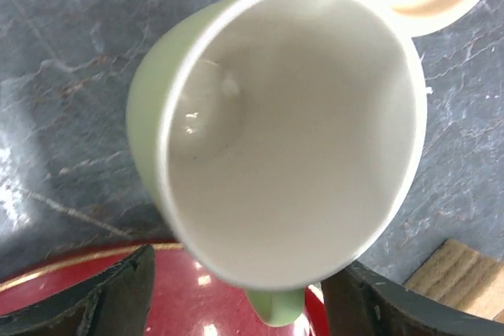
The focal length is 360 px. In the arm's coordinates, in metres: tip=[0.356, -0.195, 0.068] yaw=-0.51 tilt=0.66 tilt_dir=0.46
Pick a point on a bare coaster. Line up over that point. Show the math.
Bare coaster: pixel (476, 284)
Where the gripper would land: (235, 255)
Gap right in the image ≈ 0.208 m
Gap up in the image ≈ -0.077 m
Image right, in the arm's axes = (cos(yaw), sin(yaw)) = (cos(-0.51), sin(-0.51)) = (0.873, -0.488)
Image up, in the arm's axes = (-sin(yaw), cos(yaw)) = (0.488, 0.873)
Move = gap right * image right + gap up * image up = 0.208 * (0.873, -0.488) + (-0.077) * (0.488, 0.873) = (0.144, -0.169) m
Goal = tip + move = (0.356, -0.195) + (0.144, -0.169) = (0.500, -0.364) m
Distance to move = sqrt(0.144^2 + (-0.169)^2) = 0.222 m
Already lined up (within 0.02 m)? 0.222 >= 0.02, so no
